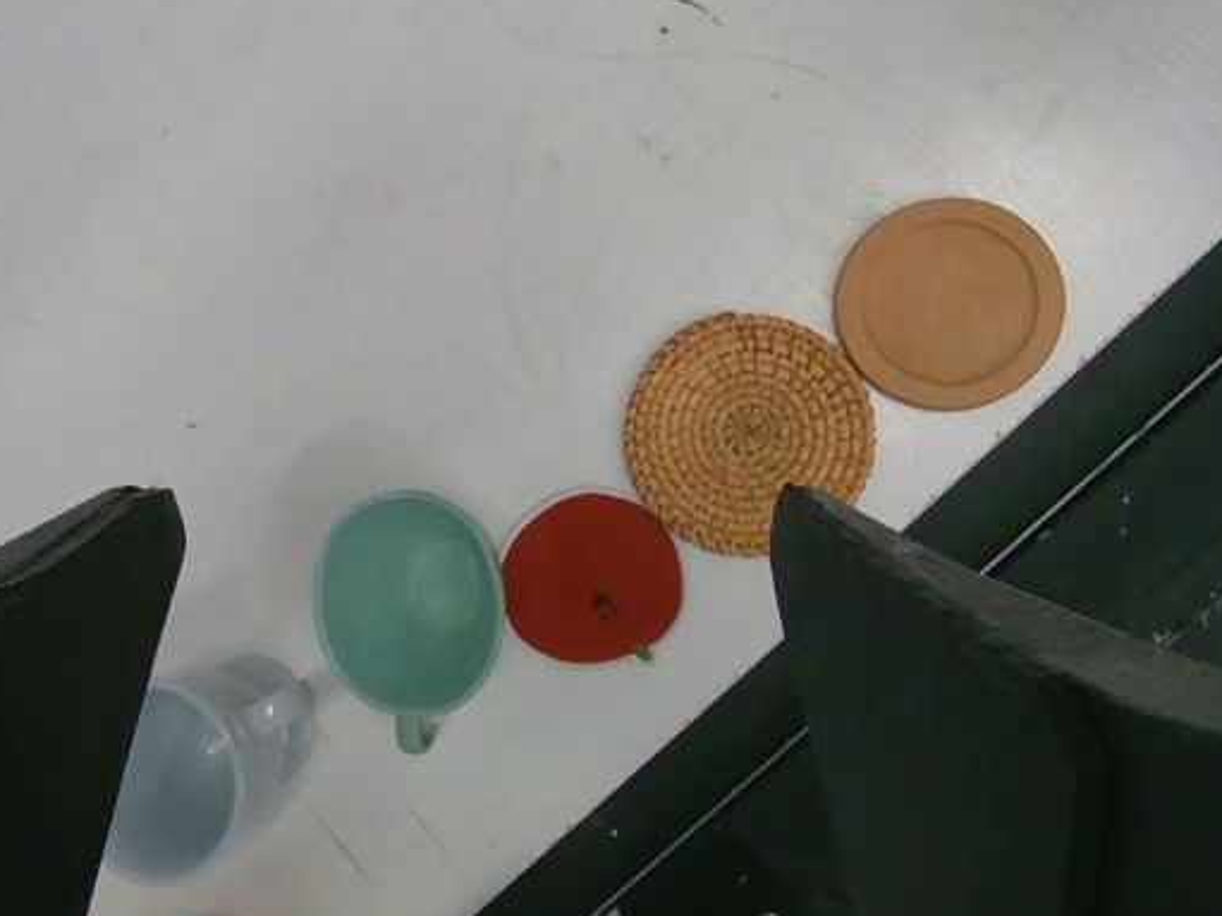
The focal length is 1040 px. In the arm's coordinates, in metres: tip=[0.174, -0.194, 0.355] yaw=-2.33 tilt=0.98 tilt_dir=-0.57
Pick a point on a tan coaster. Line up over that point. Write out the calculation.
Tan coaster: pixel (749, 412)
Spot straight below the gripper: (684, 477)
Error right in the image ≈ 0.030 m
Error up in the image ≈ 0.028 m
Image right, in the arm's axes = (cos(yaw), sin(yaw)) = (cos(-2.33), sin(-2.33)) = (-0.688, -0.725)
Image up, in the arm's axes = (-sin(yaw), cos(yaw)) = (0.725, -0.688)
Move = error right × image right + error up × image up = 0.030 × (-0.688, -0.725) + 0.028 × (0.725, -0.688) = (0.000, -0.041) m
New position = tip + move = (0.174, -0.194) + (0.000, -0.041) = (0.174, -0.235) m
Length of the move = √(0.000² + (-0.041)²) = 0.041 m
Lined up already (within 0.02 m)? 0.041 ≥ 0.02, so no
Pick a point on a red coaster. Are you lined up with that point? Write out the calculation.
Red coaster: pixel (594, 563)
Spot straight below the gripper: (684, 477)
Error right in the image ≈ -0.042 m
Error up in the image ≈ -0.040 m
Image right, in the arm's axes = (cos(yaw), sin(yaw)) = (cos(-2.33), sin(-2.33)) = (-0.688, -0.725)
Image up, in the arm's axes = (-sin(yaw), cos(yaw)) = (0.725, -0.688)
Move = error right × image right + error up × image up = -0.042 × (-0.688, -0.725) + (-0.040) × (0.725, -0.688) = (0.000, 0.058) m
New position = tip + move = (0.174, -0.194) + (0.000, 0.058) = (0.174, -0.136) m
Length of the move = √(0.000² + 0.058²) = 0.058 m
Lined up (within 0.02 m)? 0.058 ≥ 0.02, so no
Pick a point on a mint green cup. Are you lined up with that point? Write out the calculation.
Mint green cup: pixel (410, 596)
Spot straight below the gripper: (684, 477)
Error right in the image ≈ -0.130 m
Error up in the image ≈ -0.057 m
Image right, in the arm's axes = (cos(yaw), sin(yaw)) = (cos(-2.33), sin(-2.33)) = (-0.688, -0.725)
Image up, in the arm's axes = (-sin(yaw), cos(yaw)) = (0.725, -0.688)
Move = error right × image right + error up × image up = -0.130 × (-0.688, -0.725) + (-0.057) × (0.725, -0.688) = (0.048, 0.133) m
New position = tip + move = (0.174, -0.194) + (0.048, 0.133) = (0.222, -0.061) m
Length of the move = √(0.048² + 0.133²) = 0.141 m
Lined up (within 0.02 m)? 0.141 ≥ 0.02, so no
